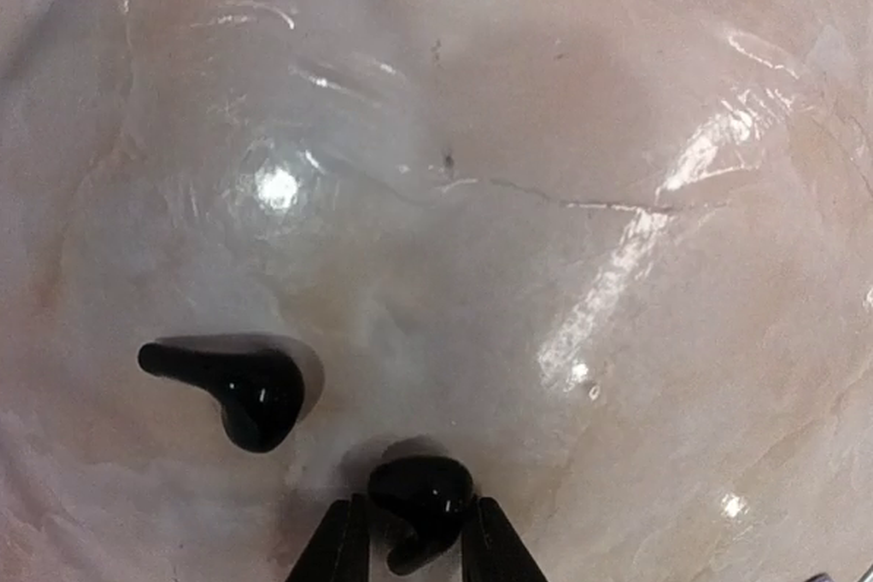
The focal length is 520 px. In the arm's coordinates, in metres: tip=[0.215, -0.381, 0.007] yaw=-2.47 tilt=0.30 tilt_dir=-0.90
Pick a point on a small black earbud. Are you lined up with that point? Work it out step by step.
Small black earbud: pixel (426, 490)
Spot straight below the gripper: (413, 519)
Gap right in the picture ≈ 0.002 m
Gap up in the picture ≈ 0.011 m
Picture right, in the arm's axes = (cos(yaw), sin(yaw)) = (cos(-2.47), sin(-2.47)) = (-0.783, -0.622)
Picture up, in the arm's axes = (-sin(yaw), cos(yaw)) = (0.622, -0.783)
Move = gap right · picture right + gap up · picture up = 0.002 · (-0.783, -0.622) + 0.011 · (0.622, -0.783) = (0.005, -0.010) m
New position = tip + move = (0.215, -0.381) + (0.005, -0.010) = (0.220, -0.391) m
Length of the move = √(0.005² + (-0.010)²) = 0.011 m
Lined up (within 0.02 m)? 0.011 < 0.02, so yes
